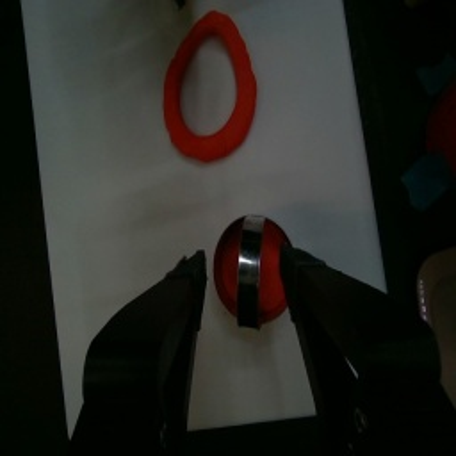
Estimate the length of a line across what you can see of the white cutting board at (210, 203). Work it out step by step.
Real size ≈ 25.6 cm
Opposite edges: (47, 221), (369, 186)
Size in the image = √((369 − 47)² + (221 − 186)²) = 324 px
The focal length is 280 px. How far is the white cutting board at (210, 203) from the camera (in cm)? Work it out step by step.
Distance = focal length × real size / size in the image = 280 × 25.6 / 324 = 22.1 cm
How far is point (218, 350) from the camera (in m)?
0.206
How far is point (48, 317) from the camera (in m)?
0.233
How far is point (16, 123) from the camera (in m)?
0.246
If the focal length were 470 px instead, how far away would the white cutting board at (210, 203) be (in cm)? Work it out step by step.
Distance = focal length × real size / size in the image = 470 × 25.6 / 324 = 37.1 cm
